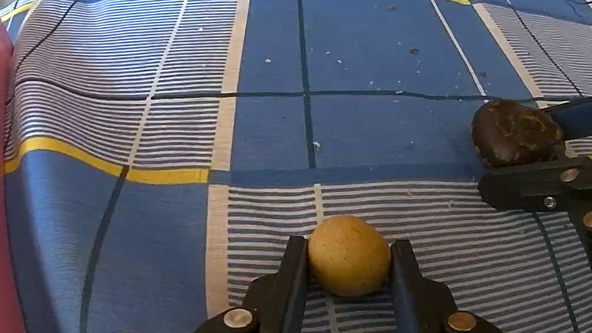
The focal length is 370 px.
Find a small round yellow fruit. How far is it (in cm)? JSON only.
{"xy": [347, 254], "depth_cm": 10.4}
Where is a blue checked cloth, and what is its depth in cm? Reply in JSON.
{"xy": [349, 49], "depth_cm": 19.8}
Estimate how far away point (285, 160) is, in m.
0.146
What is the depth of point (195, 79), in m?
0.167
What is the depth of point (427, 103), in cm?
17.8
